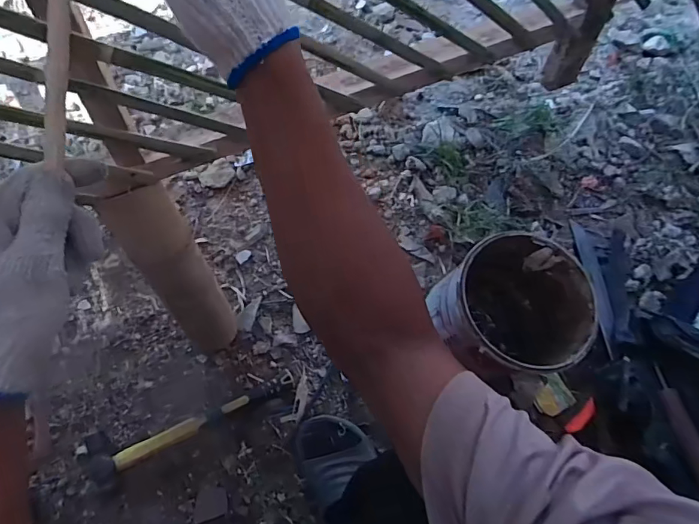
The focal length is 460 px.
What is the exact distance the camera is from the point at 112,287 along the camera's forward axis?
0.73 meters

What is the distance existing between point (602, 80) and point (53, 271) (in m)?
1.08

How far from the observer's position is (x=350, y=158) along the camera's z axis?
854mm

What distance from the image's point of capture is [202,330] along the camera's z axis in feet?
2.22

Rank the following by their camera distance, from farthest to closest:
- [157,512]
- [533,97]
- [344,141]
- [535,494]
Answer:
1. [533,97]
2. [344,141]
3. [157,512]
4. [535,494]

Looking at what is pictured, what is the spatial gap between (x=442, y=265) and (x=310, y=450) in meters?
0.37

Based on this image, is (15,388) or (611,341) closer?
(15,388)

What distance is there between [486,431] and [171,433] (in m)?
0.53

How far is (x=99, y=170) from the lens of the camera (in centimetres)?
30.1

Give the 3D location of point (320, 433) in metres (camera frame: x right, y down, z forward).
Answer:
(-0.047, 0.258, 0.683)

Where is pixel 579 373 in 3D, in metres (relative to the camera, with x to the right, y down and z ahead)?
(0.367, 0.181, 0.779)

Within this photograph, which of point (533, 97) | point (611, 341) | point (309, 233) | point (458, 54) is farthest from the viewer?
point (533, 97)

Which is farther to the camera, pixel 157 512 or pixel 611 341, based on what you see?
pixel 611 341

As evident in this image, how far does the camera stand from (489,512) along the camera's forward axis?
25.4 centimetres

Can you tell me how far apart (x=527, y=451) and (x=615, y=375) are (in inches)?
20.79

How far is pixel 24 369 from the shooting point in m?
0.27

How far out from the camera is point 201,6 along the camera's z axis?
9.39 inches

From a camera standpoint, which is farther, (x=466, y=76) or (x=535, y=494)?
(x=466, y=76)

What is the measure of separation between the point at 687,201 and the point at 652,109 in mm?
202

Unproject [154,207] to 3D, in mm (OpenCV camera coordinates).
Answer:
(-222, -62, 497)

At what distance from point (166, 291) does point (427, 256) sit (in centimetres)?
44.1

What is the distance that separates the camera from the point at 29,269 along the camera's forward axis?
25.5cm

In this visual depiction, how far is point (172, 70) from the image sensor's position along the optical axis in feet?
1.28
